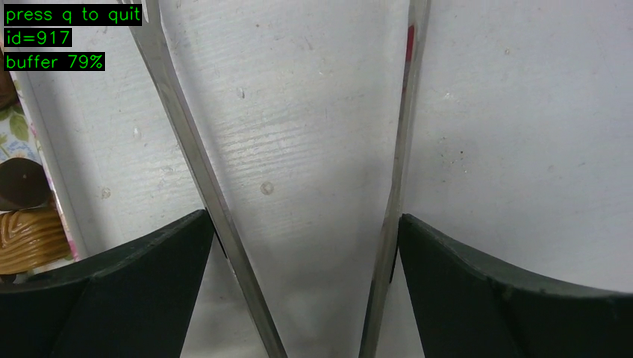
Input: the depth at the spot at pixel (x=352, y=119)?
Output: 15.2 cm
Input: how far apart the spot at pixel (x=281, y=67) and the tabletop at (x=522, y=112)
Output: 11.6 cm
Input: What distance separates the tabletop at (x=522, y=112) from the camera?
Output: 15.1 cm
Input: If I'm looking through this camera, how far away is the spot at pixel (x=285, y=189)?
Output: 15.3 cm
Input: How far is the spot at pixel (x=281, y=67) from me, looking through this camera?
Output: 15.1 cm
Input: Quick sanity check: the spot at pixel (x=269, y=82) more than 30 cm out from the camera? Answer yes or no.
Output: no
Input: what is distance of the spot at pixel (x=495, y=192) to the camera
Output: 15.3 cm
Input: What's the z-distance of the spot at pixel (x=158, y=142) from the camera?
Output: 15.3 cm
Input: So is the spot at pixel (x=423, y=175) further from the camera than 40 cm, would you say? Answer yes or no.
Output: no
